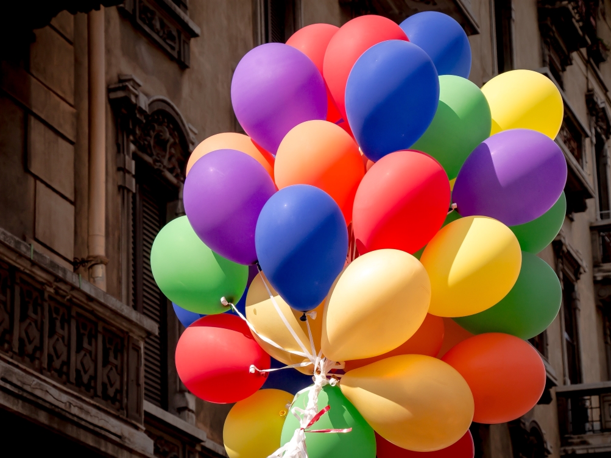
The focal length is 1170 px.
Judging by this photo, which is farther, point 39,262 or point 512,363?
point 39,262

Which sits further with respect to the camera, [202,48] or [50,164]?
[202,48]

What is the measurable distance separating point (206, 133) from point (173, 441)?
3136mm

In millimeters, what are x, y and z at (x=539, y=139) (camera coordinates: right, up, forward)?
(1281, 489, 6389)

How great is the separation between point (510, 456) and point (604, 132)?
33.6ft

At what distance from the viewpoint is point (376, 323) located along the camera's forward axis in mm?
5680

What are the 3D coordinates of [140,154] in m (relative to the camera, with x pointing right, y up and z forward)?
(-1.48, 0.67, 10.48)

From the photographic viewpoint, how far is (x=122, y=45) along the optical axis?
34.2 ft

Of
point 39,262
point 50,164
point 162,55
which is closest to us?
point 39,262

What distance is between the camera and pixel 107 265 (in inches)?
378

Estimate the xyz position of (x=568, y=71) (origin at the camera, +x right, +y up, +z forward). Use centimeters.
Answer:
(542, 325, 2405)

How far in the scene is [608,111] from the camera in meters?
26.0

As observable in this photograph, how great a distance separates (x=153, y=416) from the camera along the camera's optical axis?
31.6 ft

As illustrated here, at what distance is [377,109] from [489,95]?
1.26 metres

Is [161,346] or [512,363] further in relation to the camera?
[161,346]

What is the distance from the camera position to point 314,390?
5.91m

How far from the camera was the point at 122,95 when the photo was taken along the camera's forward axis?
1006cm

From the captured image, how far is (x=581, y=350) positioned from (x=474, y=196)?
15.6 meters

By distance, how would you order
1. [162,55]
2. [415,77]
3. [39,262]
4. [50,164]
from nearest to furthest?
1. [415,77]
2. [39,262]
3. [50,164]
4. [162,55]

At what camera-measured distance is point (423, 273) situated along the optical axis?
18.8 feet

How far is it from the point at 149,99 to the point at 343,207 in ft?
15.0

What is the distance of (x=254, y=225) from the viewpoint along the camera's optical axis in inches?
243

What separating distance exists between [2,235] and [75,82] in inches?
117
